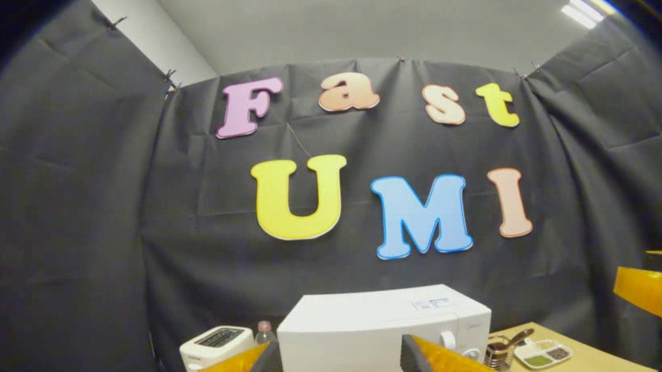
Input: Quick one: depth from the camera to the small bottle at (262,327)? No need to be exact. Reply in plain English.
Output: Roughly 550 millimeters.
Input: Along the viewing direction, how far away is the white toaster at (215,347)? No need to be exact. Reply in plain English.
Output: The camera is 468 millimeters from the white toaster at (215,347).
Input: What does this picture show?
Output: A wide-angle view shows a white microwave and other kitchen items in front of a dark cloth backdrop decorated with big colorful letters.
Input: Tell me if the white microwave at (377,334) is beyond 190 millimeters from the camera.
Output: yes
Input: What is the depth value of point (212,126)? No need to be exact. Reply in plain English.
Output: It's about 1086 millimeters away.
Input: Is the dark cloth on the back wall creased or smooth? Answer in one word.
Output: Creased
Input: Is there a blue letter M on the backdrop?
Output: Yes, there is a blue letter M on the backdrop.
